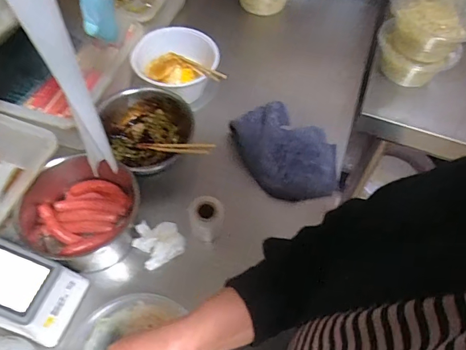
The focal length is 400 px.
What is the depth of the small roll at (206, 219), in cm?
63.8
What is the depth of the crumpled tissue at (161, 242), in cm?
62.8
